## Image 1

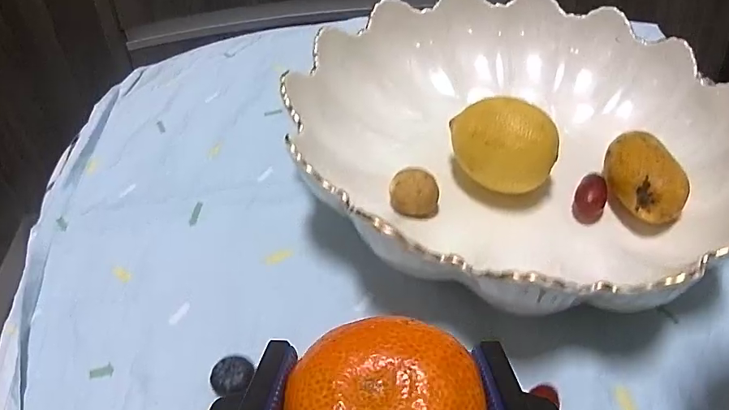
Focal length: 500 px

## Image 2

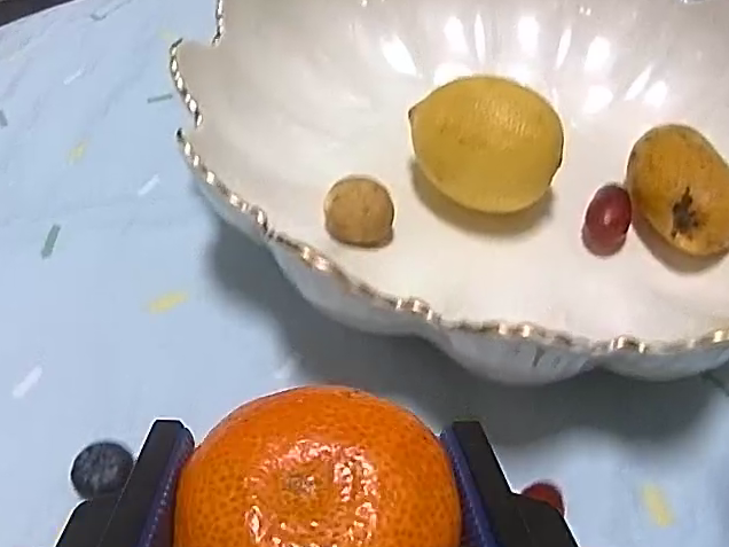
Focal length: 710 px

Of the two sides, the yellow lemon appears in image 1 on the right.
